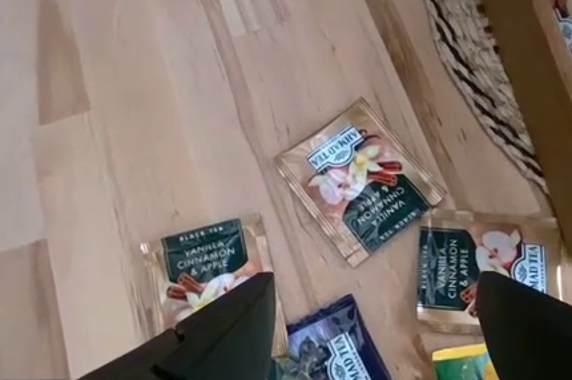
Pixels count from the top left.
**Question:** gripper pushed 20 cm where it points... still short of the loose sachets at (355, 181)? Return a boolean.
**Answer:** False

